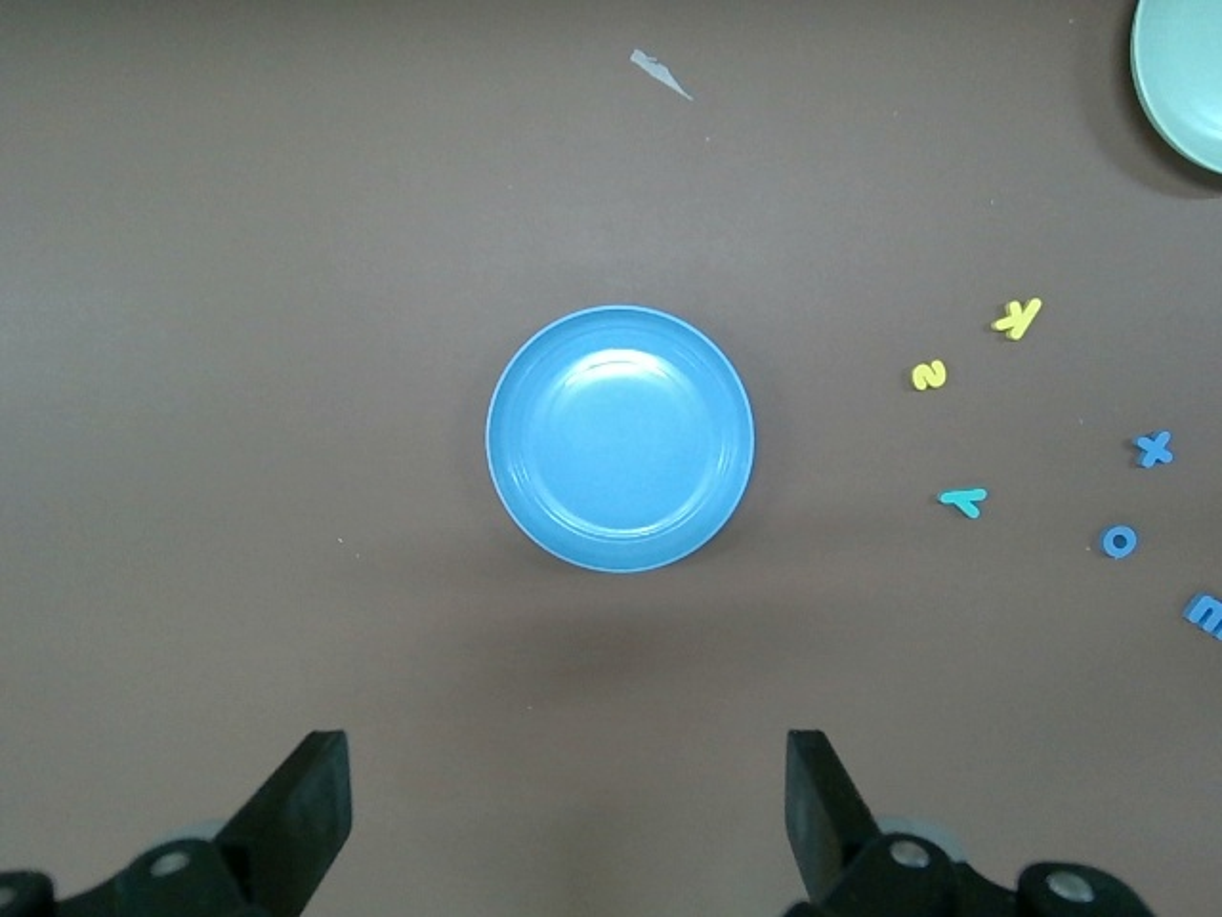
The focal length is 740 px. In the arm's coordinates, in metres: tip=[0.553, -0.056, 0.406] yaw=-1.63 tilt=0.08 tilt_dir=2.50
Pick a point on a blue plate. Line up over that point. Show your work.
Blue plate: pixel (621, 434)
Spot straight below the gripper: (625, 468)
Error right in the picture ≈ -0.003 m
Error up in the picture ≈ 0.025 m
Picture right, in the arm's axes = (cos(yaw), sin(yaw)) = (cos(-1.63), sin(-1.63)) = (-0.059, -0.998)
Picture up, in the arm's axes = (-sin(yaw), cos(yaw)) = (0.998, -0.059)
Move = error right × picture right + error up × picture up = -0.003 × (-0.059, -0.998) + 0.025 × (0.998, -0.059) = (0.025, 0.002) m
Target = tip + move = (0.553, -0.056) + (0.025, 0.002) = (0.578, -0.054) m
Distance to move = √(0.025² + 0.002²) = 0.025 m
Lined up before the move (within 0.02 m)? 0.025 ≥ 0.02, so no
